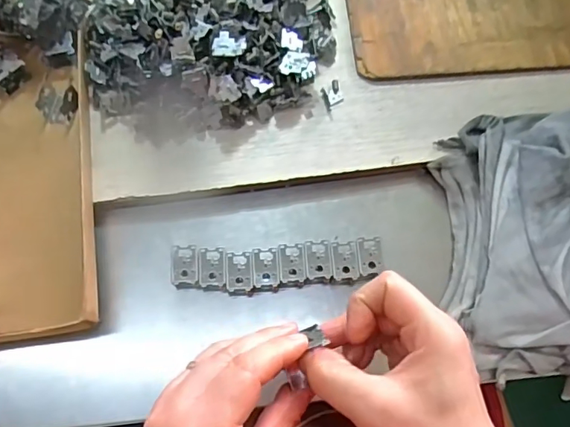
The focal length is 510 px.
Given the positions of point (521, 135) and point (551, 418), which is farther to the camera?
point (551, 418)

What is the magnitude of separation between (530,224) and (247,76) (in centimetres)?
27.9

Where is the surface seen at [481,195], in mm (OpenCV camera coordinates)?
(176, -16, 454)

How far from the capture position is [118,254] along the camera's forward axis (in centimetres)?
46.3

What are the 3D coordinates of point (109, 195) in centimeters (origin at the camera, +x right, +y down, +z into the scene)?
(-15.8, -1.6, 45.8)

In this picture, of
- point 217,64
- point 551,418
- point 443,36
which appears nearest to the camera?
point 217,64

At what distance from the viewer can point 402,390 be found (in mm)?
263

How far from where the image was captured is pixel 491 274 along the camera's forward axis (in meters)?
0.436

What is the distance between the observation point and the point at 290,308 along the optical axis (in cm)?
45.3

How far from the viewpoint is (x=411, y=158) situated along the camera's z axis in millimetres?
471

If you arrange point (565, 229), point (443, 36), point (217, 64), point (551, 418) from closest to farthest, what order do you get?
point (565, 229), point (217, 64), point (443, 36), point (551, 418)

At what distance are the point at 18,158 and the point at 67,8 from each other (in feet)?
0.470

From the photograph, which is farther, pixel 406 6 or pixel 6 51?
pixel 406 6

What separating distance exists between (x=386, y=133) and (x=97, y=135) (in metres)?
0.271

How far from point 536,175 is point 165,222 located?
32.3 cm

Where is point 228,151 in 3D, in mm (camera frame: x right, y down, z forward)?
(-52, -57, 468)

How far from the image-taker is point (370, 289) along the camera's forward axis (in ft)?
0.954

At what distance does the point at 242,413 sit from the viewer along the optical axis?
0.250m

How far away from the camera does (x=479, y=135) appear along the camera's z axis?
0.460 m

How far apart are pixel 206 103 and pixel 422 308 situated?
28.1cm

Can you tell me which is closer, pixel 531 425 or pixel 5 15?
pixel 5 15

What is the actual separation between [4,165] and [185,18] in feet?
0.687

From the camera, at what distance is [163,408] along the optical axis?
25.7 cm
